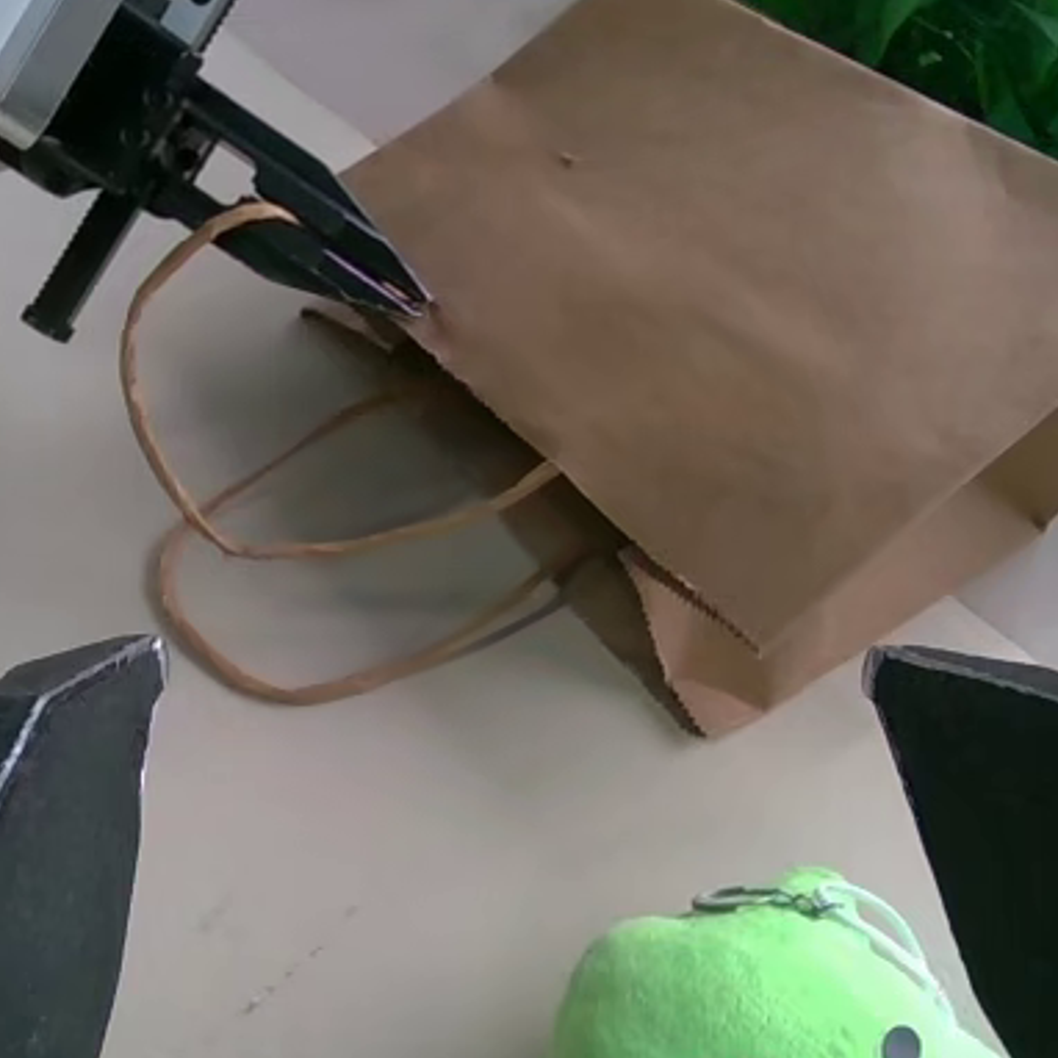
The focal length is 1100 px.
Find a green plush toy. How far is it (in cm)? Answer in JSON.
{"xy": [765, 1006], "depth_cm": 16.8}
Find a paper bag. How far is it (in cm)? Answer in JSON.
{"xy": [821, 336], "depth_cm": 26.4}
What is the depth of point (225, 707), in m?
0.25
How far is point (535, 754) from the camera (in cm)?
25.0
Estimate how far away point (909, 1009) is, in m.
0.17
